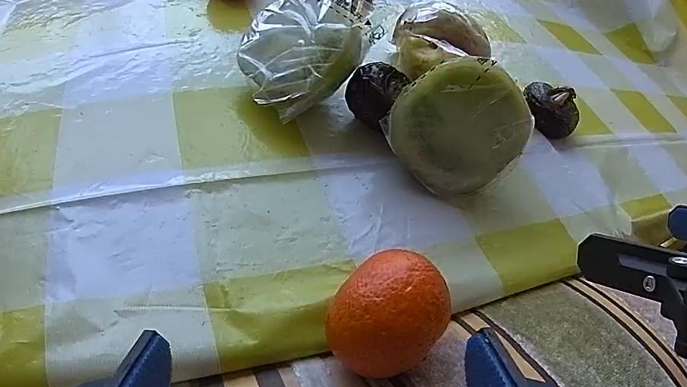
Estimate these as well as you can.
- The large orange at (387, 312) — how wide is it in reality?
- About 0.040 metres, judging by the image.
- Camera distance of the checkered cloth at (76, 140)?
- Depth: 0.190 metres.
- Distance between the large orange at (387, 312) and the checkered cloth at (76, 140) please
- It's about 0.157 metres.
